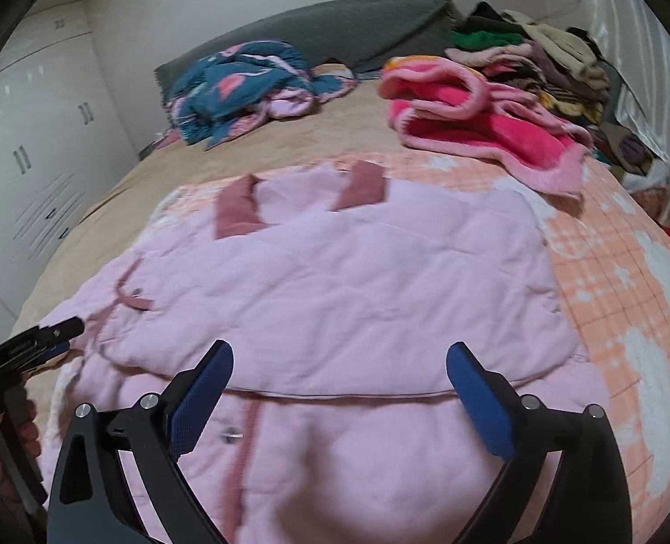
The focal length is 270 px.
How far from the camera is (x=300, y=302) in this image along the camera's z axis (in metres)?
0.189

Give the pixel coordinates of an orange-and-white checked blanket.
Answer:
(629, 268)

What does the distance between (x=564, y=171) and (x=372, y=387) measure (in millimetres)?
363

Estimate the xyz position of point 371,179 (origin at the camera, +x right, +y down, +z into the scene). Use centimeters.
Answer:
(4.5, -11.4, 32.1)

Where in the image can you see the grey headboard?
(342, 29)

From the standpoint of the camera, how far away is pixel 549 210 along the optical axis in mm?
278

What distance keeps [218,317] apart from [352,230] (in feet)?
0.433

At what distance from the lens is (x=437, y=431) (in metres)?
0.133

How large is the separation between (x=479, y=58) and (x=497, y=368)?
150.6 cm

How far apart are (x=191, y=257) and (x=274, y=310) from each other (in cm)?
15.1

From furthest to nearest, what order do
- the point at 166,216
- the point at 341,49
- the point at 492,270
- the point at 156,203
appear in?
1. the point at 341,49
2. the point at 156,203
3. the point at 166,216
4. the point at 492,270

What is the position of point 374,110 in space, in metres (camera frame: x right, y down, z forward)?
(0.120, -0.498, 0.723)

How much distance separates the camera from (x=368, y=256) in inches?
8.11

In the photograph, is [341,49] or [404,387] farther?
[341,49]

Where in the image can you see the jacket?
(342,268)

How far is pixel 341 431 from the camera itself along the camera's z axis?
0.148 m

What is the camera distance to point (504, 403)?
64 millimetres

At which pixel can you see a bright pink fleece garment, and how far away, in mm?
(484, 126), 412 mm

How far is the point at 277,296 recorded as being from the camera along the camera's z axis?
7.75 inches

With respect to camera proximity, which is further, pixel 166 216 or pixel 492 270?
pixel 166 216

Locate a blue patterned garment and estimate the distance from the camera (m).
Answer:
(236, 91), 0.805 m

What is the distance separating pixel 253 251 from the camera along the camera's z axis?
0.791 ft
